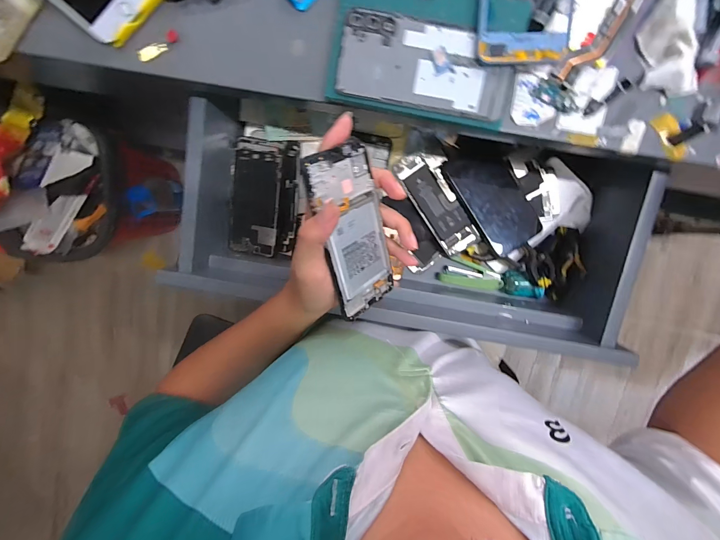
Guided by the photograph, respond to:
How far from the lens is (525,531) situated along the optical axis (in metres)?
0.19

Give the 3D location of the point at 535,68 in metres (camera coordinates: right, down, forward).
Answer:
(0.165, -0.190, 0.315)

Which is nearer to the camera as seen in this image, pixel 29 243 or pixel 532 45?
pixel 532 45

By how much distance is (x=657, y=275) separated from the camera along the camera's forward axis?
3.415ft

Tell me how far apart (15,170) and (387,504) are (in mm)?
913

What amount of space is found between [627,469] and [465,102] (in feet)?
1.10

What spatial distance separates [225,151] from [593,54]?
0.42 meters

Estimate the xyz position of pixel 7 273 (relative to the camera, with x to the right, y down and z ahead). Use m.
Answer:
(-1.087, 0.011, 1.033)

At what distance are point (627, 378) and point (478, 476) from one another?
1.18 metres

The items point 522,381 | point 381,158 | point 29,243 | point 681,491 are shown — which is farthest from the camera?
point 522,381

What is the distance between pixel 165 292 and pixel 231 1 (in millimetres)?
1025

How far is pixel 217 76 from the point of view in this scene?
0.33 meters

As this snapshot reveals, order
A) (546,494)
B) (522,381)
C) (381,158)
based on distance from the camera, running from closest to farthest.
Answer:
(546,494), (381,158), (522,381)

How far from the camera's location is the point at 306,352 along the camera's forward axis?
31.8 cm

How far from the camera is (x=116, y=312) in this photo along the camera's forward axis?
1.13m

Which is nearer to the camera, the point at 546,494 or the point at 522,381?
the point at 546,494

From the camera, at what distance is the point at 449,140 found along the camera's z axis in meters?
0.47

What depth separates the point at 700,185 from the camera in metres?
0.48

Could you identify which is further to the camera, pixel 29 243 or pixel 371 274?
pixel 29 243

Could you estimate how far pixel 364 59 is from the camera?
0.30 meters

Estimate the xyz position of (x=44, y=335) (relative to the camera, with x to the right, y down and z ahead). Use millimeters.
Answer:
(-1085, 226, 1152)

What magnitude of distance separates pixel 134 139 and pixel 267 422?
85.0cm

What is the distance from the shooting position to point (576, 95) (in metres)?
0.31
